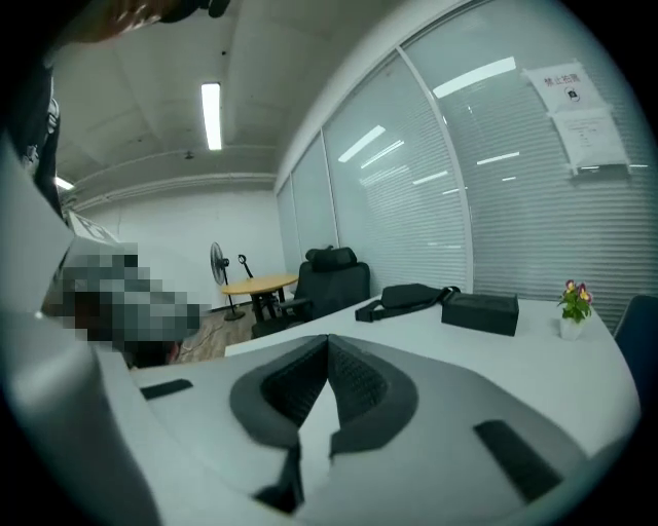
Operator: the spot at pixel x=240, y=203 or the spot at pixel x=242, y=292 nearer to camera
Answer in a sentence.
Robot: The spot at pixel x=242, y=292 is in front.
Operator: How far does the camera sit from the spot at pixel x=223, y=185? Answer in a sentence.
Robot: It's 9.2 ft away.
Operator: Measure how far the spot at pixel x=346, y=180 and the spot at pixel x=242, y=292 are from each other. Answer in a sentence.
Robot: The distance is about 4.6 ft.
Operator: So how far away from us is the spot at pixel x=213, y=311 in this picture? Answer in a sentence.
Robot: That's 8.9 ft.
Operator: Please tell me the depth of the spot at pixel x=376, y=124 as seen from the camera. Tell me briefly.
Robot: Close to 2.8 ft.
